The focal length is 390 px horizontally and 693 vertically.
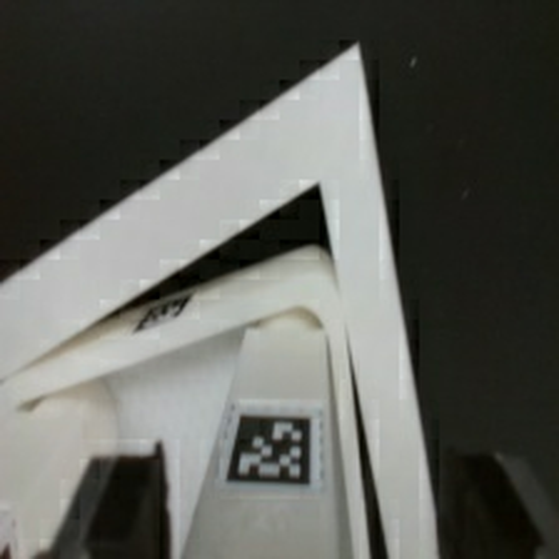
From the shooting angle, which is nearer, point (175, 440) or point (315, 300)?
point (315, 300)

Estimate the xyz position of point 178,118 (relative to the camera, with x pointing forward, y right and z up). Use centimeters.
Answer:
(16.8, -4.5, 3.7)

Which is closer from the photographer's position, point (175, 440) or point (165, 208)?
point (165, 208)

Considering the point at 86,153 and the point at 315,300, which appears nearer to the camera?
the point at 315,300

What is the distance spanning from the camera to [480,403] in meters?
0.175

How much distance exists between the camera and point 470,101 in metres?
0.158

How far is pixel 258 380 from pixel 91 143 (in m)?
0.102

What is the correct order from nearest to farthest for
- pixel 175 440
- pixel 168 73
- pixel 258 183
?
pixel 258 183
pixel 168 73
pixel 175 440

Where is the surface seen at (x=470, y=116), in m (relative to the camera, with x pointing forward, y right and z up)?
(0.159, 0.075, 0.036)

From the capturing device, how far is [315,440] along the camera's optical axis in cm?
10.6

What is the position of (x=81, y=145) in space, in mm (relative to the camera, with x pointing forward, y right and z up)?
(172, -88, 32)

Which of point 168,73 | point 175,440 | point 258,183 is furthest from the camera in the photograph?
point 175,440

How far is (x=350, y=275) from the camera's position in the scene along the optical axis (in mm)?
143

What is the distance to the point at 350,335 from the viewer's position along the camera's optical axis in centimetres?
14.6

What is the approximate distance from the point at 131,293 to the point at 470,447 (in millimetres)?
150

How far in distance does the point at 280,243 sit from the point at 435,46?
0.076 m

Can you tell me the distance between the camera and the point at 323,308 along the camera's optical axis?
0.480 ft

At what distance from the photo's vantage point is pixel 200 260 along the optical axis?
173mm

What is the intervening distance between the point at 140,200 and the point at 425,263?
116 mm

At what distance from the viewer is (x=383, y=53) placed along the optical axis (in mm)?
158

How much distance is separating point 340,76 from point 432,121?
1.92 inches

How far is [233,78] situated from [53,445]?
0.107 m

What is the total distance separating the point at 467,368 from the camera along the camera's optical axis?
0.173m
